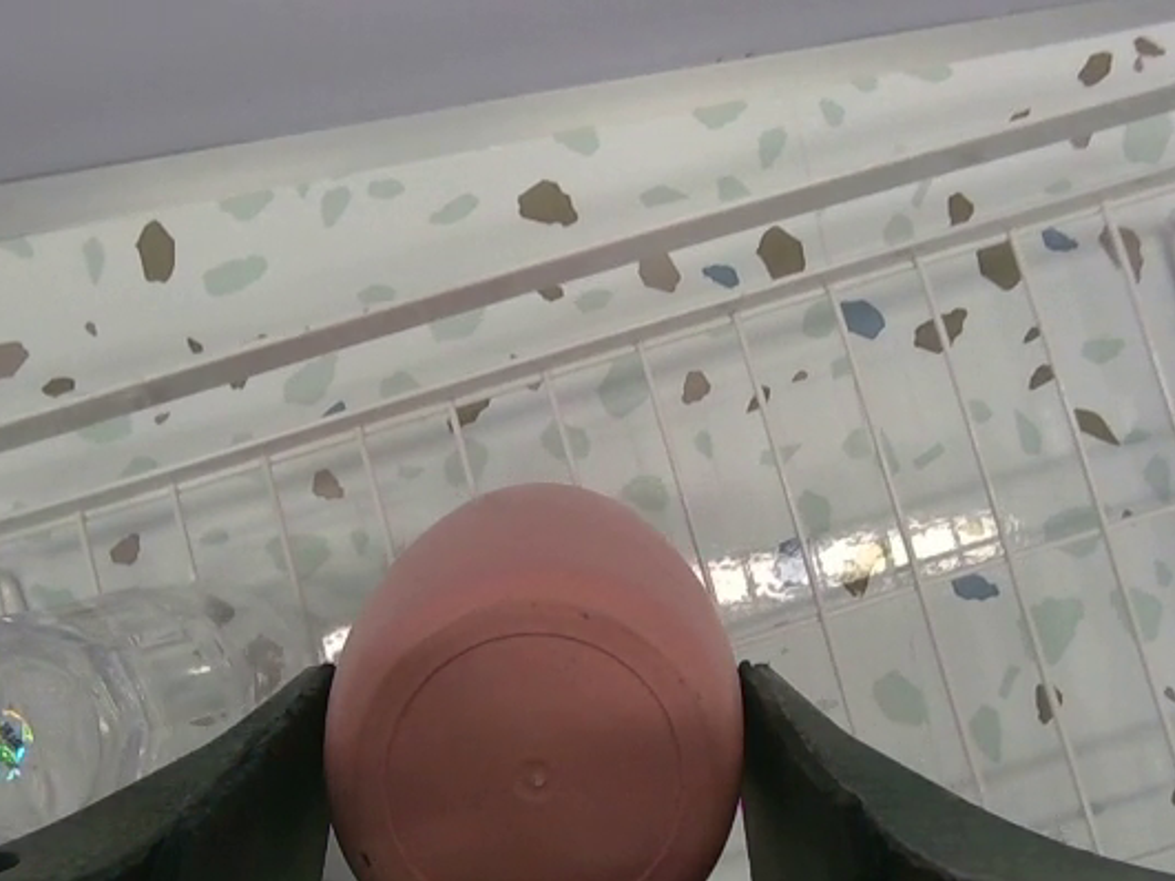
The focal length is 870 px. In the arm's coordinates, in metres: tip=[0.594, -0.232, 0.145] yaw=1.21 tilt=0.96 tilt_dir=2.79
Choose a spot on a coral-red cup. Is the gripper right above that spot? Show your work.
Coral-red cup: pixel (534, 724)
Going straight down, the gripper lands at: (548, 680)
Offset right in the image ≈ 0.000 m
Offset up in the image ≈ -0.004 m
Image right, in the arm's axes = (cos(yaw), sin(yaw)) = (cos(1.21), sin(1.21)) = (0.353, 0.936)
Image up, in the arm's axes = (-sin(yaw), cos(yaw)) = (-0.936, 0.353)
Move = offset right * image right + offset up * image up = 0.000 * (0.353, 0.936) + (-0.004) * (-0.936, 0.353) = (0.004, -0.001) m
New position = tip + move = (0.594, -0.232) + (0.004, -0.001) = (0.598, -0.233) m
Distance to move = sqrt(0.004^2 + (-0.001)^2) = 0.004 m
Lined up (within 0.02 m)? 0.004 < 0.02, so yes
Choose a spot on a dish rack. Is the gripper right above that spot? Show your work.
Dish rack: pixel (959, 459)
Going straight down, the gripper lands at: (548, 680)
Offset right in the image ≈ 0.123 m
Offset up in the image ≈ 0.063 m
Image right, in the arm's axes = (cos(yaw), sin(yaw)) = (cos(1.21), sin(1.21)) = (0.353, 0.936)
Image up, in the arm's axes = (-sin(yaw), cos(yaw)) = (-0.936, 0.353)
Move = offset right * image right + offset up * image up = 0.123 * (0.353, 0.936) + 0.063 * (-0.936, 0.353) = (-0.016, 0.137) m
New position = tip + move = (0.594, -0.232) + (-0.016, 0.137) = (0.578, -0.095) m
Distance to move = sqrt((-0.016)^2 + 0.137^2) = 0.138 m
Lined up (within 0.02 m)? 0.138 >= 0.02, so no
